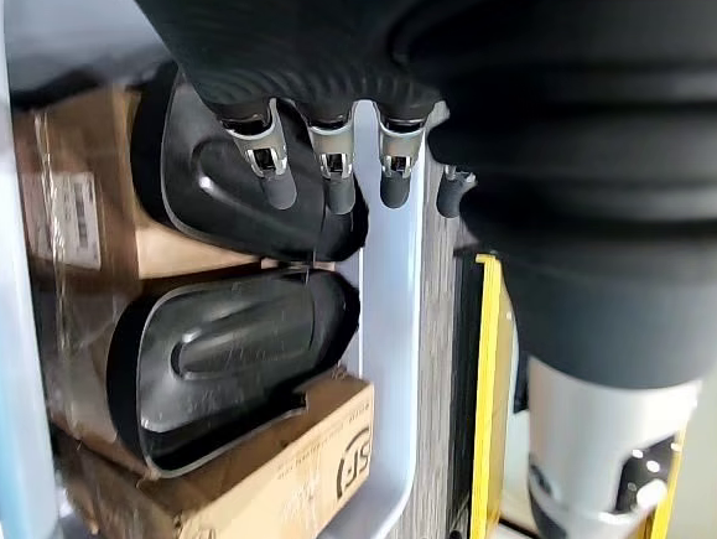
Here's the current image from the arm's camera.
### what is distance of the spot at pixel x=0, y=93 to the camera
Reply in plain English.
The camera sees the spot at pixel x=0, y=93 at a depth of 15.8 centimetres.

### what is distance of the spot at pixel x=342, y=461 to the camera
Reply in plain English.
The camera sees the spot at pixel x=342, y=461 at a depth of 49.0 centimetres.

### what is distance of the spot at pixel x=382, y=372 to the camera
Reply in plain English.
The camera sees the spot at pixel x=382, y=372 at a depth of 56.5 centimetres.

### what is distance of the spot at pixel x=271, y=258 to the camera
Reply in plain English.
The camera sees the spot at pixel x=271, y=258 at a depth of 38.7 centimetres.

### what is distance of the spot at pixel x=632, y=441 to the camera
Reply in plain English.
The camera sees the spot at pixel x=632, y=441 at a depth of 6.0 centimetres.

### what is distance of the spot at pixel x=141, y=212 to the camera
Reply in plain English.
The camera sees the spot at pixel x=141, y=212 at a depth of 28.5 centimetres.

